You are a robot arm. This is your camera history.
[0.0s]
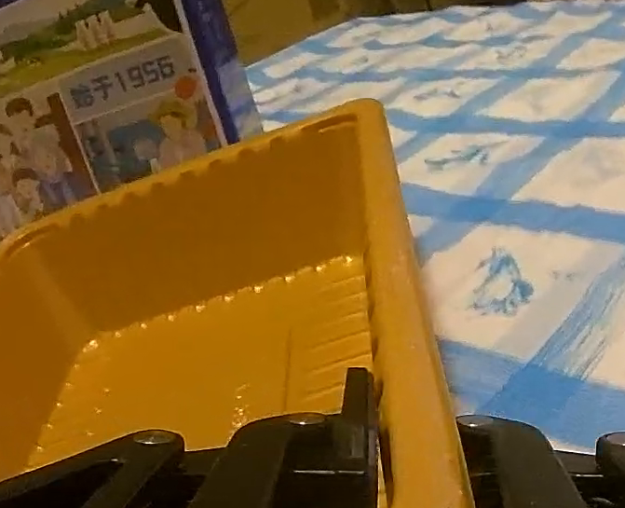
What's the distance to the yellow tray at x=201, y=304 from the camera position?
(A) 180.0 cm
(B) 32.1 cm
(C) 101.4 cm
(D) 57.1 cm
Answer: (B)
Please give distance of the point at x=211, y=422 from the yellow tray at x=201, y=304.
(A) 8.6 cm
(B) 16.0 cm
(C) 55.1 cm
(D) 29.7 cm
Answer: (A)
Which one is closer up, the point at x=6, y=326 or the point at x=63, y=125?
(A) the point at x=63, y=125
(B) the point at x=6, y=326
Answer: (B)
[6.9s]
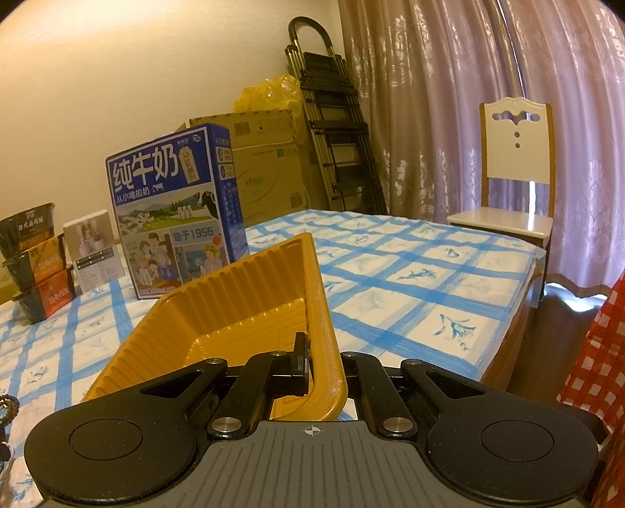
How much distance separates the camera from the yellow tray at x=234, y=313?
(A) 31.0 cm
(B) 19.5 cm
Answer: (A)
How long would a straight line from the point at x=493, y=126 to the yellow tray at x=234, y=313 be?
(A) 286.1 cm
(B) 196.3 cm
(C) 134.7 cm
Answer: (C)
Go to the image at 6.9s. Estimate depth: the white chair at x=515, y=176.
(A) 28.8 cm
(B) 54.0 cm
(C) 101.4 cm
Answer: (C)
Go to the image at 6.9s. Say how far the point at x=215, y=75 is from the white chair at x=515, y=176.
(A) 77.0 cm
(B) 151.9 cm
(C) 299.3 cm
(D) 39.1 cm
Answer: (B)
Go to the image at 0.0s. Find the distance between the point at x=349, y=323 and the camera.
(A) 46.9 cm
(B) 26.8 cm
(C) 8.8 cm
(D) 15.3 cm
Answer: (B)
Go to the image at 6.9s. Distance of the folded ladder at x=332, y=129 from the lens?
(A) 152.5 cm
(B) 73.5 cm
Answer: (A)
